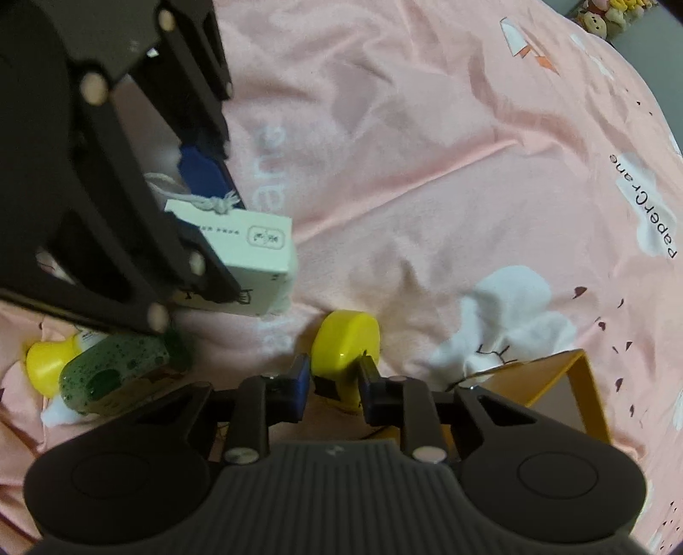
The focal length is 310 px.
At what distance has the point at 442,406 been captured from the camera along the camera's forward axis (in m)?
0.09

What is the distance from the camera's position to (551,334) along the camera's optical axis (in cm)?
19.4

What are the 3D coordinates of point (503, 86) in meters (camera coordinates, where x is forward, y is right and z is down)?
(0.199, 0.137, -0.164)

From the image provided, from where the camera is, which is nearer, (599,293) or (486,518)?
(486,518)

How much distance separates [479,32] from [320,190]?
0.694 feet

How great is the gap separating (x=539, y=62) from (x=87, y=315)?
441 millimetres

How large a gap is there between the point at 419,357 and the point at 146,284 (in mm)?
163

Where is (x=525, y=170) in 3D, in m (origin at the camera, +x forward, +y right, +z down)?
(0.197, 0.140, -0.087)

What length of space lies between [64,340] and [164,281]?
0.511 feet

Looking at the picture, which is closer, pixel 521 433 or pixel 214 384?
pixel 521 433

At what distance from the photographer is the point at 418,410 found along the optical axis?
0.259 ft

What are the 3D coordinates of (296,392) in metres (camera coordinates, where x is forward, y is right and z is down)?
(0.098, -0.013, 0.034)

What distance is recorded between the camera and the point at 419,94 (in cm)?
17.1

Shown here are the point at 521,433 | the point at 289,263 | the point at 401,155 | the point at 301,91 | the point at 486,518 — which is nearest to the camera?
the point at 486,518

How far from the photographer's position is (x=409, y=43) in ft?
0.57

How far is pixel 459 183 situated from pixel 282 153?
11.4 centimetres

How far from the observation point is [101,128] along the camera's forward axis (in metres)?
0.05

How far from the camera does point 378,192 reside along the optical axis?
0.619 feet

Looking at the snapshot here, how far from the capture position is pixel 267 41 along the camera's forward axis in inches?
5.35

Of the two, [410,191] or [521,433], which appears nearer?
[521,433]

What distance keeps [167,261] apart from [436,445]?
3.02 inches

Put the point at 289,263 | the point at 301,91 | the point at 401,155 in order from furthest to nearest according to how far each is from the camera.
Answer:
the point at 401,155 → the point at 301,91 → the point at 289,263

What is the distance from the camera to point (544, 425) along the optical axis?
60mm
